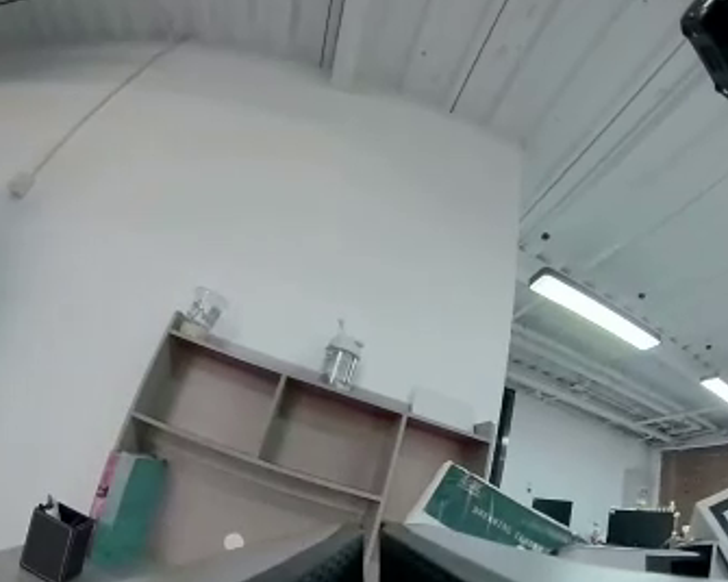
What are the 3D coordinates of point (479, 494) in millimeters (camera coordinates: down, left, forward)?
(131, -77, 181)

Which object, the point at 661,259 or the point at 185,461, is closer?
the point at 185,461

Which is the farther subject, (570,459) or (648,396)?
(570,459)

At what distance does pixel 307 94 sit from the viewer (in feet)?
5.021

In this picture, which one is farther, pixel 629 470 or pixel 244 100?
pixel 629 470

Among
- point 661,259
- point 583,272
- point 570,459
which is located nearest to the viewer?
point 661,259

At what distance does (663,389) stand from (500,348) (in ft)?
11.630

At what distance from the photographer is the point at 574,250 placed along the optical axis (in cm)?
215.0

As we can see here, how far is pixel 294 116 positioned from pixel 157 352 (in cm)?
117.8

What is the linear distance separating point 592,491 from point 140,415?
4.925 meters

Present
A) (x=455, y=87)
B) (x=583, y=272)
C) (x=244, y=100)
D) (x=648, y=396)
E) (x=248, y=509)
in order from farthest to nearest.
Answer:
1. (x=648, y=396)
2. (x=583, y=272)
3. (x=455, y=87)
4. (x=244, y=100)
5. (x=248, y=509)

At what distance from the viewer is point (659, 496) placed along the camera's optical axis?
323.6cm

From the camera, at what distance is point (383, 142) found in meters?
1.447

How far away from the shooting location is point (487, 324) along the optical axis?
3.585ft

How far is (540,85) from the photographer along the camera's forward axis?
4.803ft

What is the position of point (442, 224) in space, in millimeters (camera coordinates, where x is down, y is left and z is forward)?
(-260, -297, 1271)

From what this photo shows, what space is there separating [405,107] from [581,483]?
14.778 ft

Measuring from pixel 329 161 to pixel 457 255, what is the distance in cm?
61.6

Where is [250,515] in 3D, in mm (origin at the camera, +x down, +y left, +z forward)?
(549, 291, 670)

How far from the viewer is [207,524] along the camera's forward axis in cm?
63.7

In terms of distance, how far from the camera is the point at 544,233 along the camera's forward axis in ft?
7.038

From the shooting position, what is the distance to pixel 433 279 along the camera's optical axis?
44.57 inches

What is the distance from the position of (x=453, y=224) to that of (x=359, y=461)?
0.939 meters
